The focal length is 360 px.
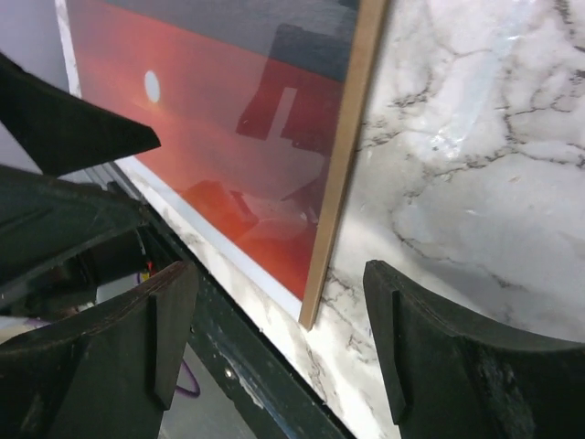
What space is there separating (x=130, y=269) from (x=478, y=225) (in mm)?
368

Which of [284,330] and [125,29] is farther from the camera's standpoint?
[125,29]

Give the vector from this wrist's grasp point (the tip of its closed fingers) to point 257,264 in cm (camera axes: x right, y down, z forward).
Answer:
(-2.1, 1.1, 10.5)

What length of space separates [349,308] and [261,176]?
93 millimetres

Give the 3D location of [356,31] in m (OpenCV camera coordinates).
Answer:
(0.025, -0.077, 0.144)

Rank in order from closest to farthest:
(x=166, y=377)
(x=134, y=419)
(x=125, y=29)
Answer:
(x=134, y=419)
(x=166, y=377)
(x=125, y=29)

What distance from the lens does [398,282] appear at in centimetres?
11.3

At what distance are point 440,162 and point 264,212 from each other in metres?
0.119

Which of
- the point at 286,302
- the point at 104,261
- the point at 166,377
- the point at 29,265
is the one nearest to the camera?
the point at 166,377

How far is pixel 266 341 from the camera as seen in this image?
28.8cm

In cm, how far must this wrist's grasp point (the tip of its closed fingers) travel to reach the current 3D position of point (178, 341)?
4.8

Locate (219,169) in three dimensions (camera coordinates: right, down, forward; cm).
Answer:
(-5.3, -3.7, 25.5)

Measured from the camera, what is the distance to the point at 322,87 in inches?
6.51

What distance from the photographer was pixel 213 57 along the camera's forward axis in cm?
22.1

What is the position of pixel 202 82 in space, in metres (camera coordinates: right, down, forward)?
(-0.062, -0.093, 0.239)

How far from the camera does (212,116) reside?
9.50 inches

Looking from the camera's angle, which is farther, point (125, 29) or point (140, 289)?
point (125, 29)

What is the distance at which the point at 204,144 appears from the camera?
26.1cm

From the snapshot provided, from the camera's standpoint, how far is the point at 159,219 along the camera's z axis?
0.376 m

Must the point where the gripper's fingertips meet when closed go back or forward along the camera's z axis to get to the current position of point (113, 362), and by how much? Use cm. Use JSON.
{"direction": "back", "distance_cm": 6.8}

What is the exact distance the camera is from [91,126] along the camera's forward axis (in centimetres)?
21.7

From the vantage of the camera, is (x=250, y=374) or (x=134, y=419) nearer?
(x=134, y=419)

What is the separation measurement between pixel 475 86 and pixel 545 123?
2.5cm

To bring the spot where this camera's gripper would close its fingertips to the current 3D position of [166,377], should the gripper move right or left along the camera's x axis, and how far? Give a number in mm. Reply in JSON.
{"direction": "left", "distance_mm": 35}

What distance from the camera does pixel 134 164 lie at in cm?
38.0

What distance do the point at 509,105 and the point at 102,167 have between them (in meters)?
0.476

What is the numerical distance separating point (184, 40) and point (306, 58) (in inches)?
4.61
